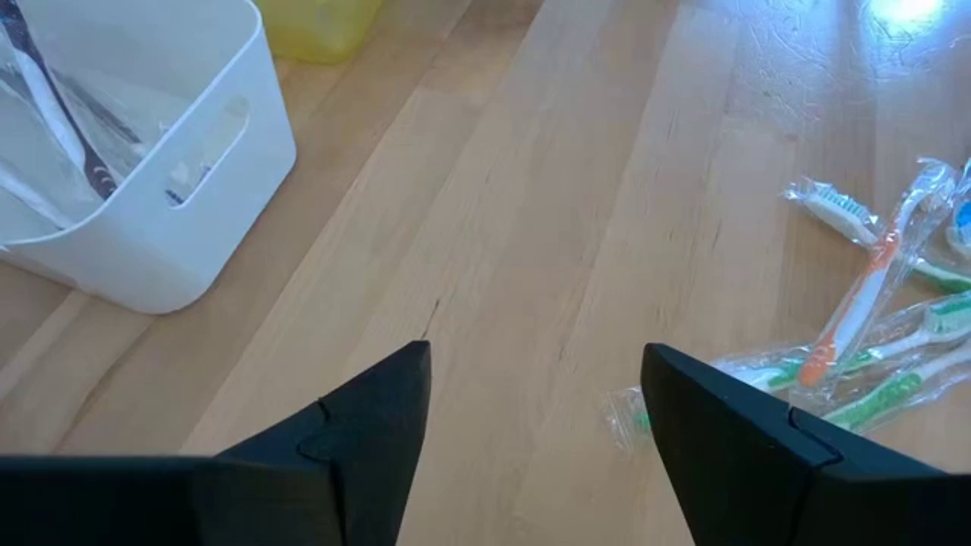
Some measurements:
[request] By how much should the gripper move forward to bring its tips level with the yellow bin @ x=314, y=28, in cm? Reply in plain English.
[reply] The remaining forward travel before the fingers are even with the yellow bin @ x=314, y=28 is 23.8cm.
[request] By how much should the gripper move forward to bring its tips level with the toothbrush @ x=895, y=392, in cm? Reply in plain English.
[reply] The remaining forward travel before the fingers are even with the toothbrush @ x=895, y=392 is 9.9cm.
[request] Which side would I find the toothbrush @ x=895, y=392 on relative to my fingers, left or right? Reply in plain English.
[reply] With respect to the fingers, the toothbrush @ x=895, y=392 is located on the right.
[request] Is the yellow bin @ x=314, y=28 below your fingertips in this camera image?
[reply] No.
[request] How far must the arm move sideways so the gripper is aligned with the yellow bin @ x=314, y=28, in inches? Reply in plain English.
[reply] To be in line with the yellow bin @ x=314, y=28, the fingertips should slide 4.7in to the left.
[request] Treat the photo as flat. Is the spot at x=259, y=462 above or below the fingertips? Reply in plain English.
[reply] In the photo, the spot at x=259, y=462 is below the fingertips.
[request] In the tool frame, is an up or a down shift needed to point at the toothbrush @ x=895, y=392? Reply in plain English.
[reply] For pointing at the toothbrush @ x=895, y=392, the required vertical shift in the end effector's frame is down.
